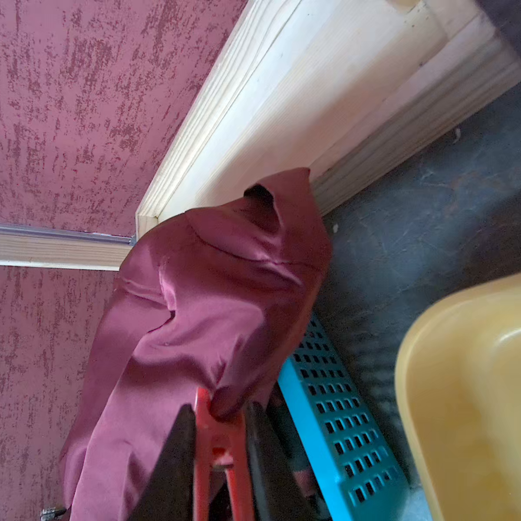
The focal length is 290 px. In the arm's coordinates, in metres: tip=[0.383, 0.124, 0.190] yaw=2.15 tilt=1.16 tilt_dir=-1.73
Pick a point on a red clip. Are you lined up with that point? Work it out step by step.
Red clip: pixel (220, 438)
Where the gripper would land if lowered vertically: (408, 385)
Error right in the picture ≈ 0.011 m (measured parallel to the ground, though from here the point appears left of the landing spot)
Error up in the picture ≈ 0.000 m
Picture right, in the arm's axes = (cos(yaw), sin(yaw)) = (cos(2.15), sin(2.15)) = (-0.547, 0.837)
Picture up, in the arm's axes = (-sin(yaw), cos(yaw)) = (-0.837, -0.547)
Move = error right * picture right + error up * picture up = 0.011 * (-0.547, 0.837) + 0.000 * (-0.837, -0.547) = (-0.006, 0.009) m
New position = tip + move = (0.383, 0.124) + (-0.006, 0.009) = (0.377, 0.133) m
Distance to move = sqrt((-0.006)^2 + 0.009^2) = 0.011 m
Lined up (within 0.02 m)? 0.011 < 0.02, so yes
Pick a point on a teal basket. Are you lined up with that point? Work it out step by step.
Teal basket: pixel (359, 476)
Where the gripper would land if lowered vertically: (408, 385)
Error right in the picture ≈ -0.032 m
Error up in the picture ≈ -0.051 m
Picture right, in the arm's axes = (cos(yaw), sin(yaw)) = (cos(2.15), sin(2.15)) = (-0.547, 0.837)
Picture up, in the arm's axes = (-sin(yaw), cos(yaw)) = (-0.837, -0.547)
Move = error right * picture right + error up * picture up = -0.032 * (-0.547, 0.837) + (-0.051) * (-0.837, -0.547) = (0.060, 0.001) m
New position = tip + move = (0.383, 0.124) + (0.060, 0.001) = (0.443, 0.125) m
Distance to move = sqrt(0.060^2 + 0.001^2) = 0.060 m
Lined up (within 0.02 m)? 0.060 >= 0.02, so no
